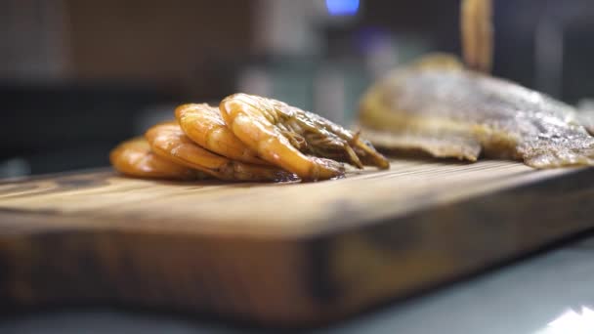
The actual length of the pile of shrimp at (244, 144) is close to 5.6 inches.
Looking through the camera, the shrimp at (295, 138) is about 17.7 inches away.
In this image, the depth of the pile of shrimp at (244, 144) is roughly 17.5 inches.
